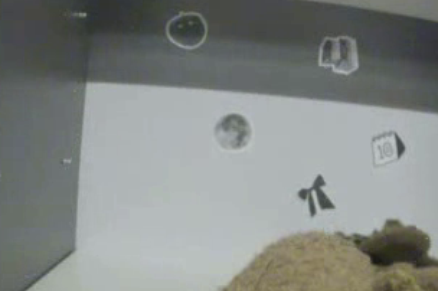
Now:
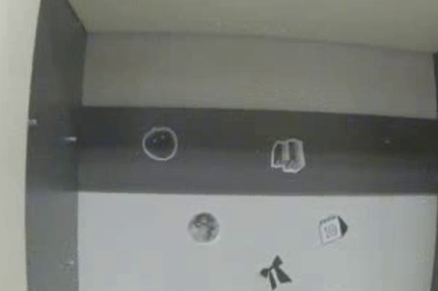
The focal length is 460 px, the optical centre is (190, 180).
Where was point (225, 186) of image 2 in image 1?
[262, 85]
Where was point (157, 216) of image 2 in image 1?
[179, 115]
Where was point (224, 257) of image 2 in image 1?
[256, 170]
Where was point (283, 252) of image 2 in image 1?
[326, 172]
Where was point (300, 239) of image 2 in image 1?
[349, 158]
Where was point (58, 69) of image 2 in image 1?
out of view
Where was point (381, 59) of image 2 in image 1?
out of view
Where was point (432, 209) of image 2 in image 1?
out of view
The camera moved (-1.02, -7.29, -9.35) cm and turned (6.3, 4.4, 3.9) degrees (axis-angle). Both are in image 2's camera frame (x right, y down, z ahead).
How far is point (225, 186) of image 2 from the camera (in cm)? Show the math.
Match in image 1: (262, 85)
Lens distortion: too large to triangulate
Depth by eye: about 59.4 cm
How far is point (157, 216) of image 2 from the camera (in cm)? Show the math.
Match in image 1: (179, 115)
Lens distortion: too large to triangulate
Depth by eye: about 59.0 cm
